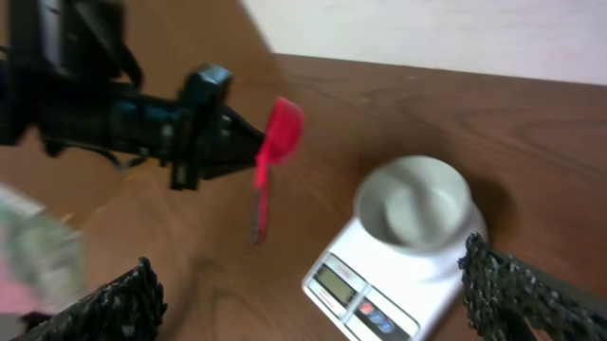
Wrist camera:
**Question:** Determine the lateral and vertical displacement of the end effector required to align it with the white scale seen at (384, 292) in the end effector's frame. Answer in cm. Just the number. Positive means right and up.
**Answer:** (9.4, -20.0)

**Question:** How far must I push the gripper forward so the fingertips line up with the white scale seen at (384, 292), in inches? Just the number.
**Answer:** 7.4

